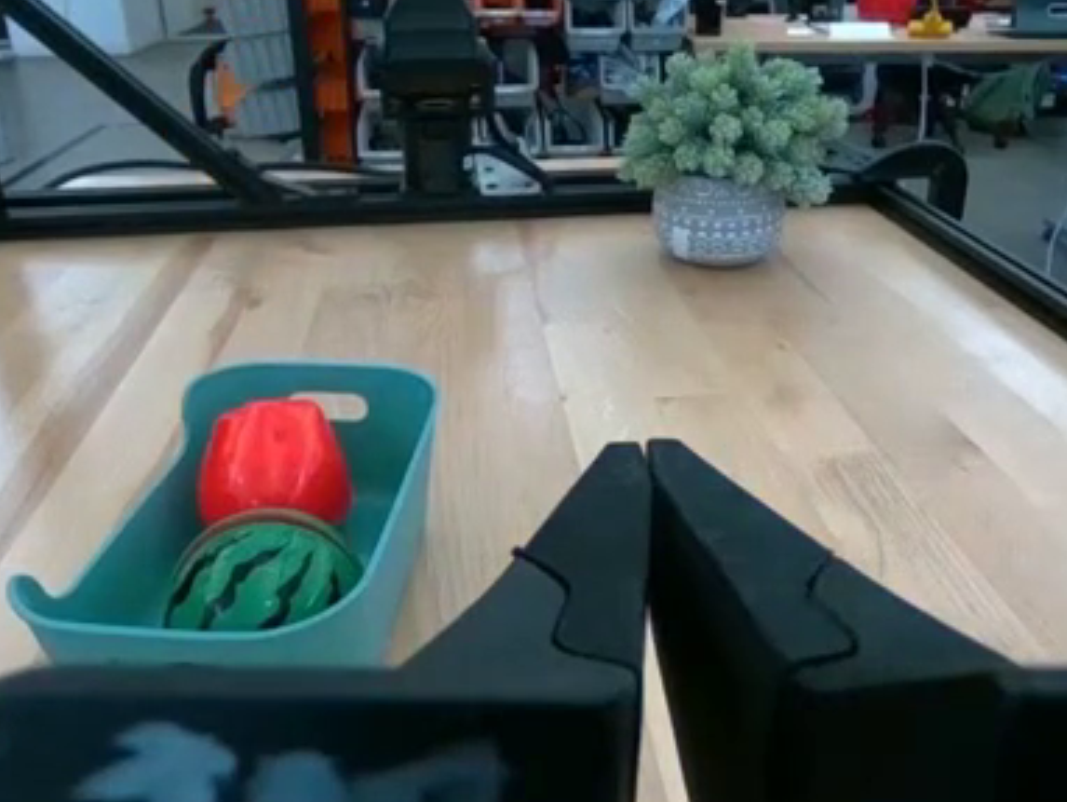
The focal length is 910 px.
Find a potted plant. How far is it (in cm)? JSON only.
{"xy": [736, 127], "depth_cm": 56.7}
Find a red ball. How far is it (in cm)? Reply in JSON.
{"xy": [272, 468], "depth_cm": 32.3}
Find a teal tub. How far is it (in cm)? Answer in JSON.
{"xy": [339, 630], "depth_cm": 23.8}
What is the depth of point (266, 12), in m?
2.41
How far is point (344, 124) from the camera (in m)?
2.39
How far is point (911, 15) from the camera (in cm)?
239.6
